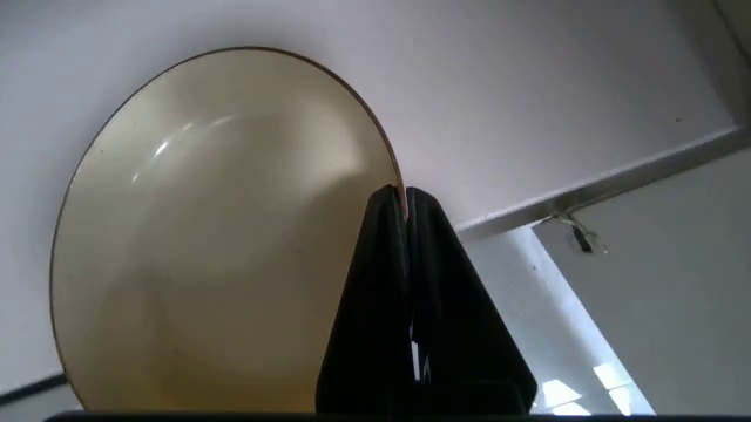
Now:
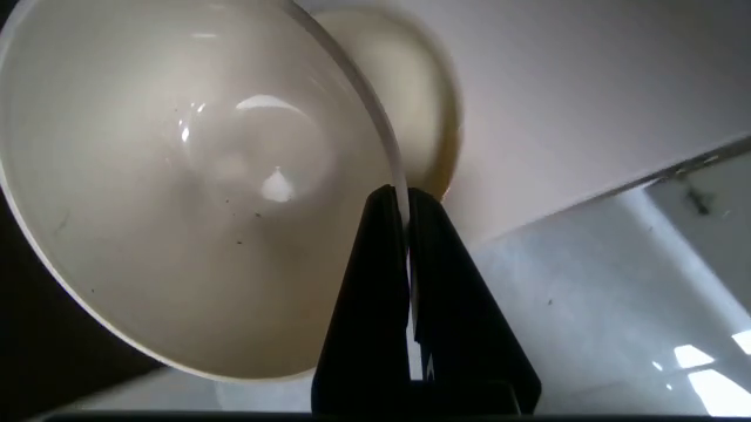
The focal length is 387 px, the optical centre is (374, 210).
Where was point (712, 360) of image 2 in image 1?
[578, 396]
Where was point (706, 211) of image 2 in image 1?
[590, 248]
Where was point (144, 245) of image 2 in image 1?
out of view
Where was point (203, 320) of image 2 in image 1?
out of view
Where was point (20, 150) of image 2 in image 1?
out of view
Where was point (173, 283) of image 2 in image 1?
out of view
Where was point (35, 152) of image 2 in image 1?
out of view
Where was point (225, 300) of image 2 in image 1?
out of view
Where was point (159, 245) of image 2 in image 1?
out of view
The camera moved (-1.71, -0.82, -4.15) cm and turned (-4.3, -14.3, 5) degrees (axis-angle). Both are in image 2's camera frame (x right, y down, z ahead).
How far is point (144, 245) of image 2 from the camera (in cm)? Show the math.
Same point in image 1: out of view, so can't triangulate
Depth by eye ≈ 16.4 cm
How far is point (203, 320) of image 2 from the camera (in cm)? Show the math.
Same point in image 1: out of view, so can't triangulate
Depth by eye ≈ 16.1 cm
